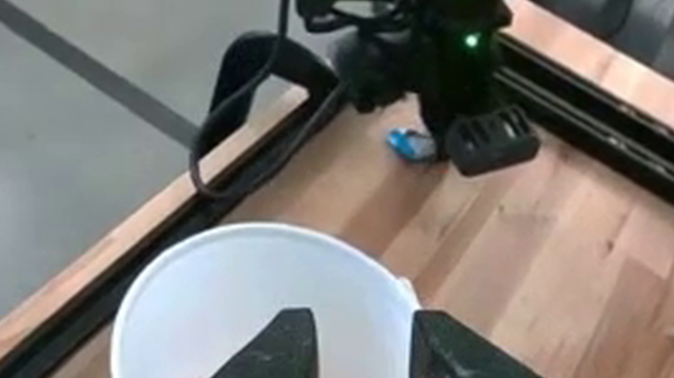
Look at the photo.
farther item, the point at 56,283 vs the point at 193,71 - the point at 193,71
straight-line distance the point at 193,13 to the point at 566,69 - 1.599 m
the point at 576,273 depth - 0.604 m
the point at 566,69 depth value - 0.758 m
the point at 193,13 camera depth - 2.196 m
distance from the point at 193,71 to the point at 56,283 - 1.608 m
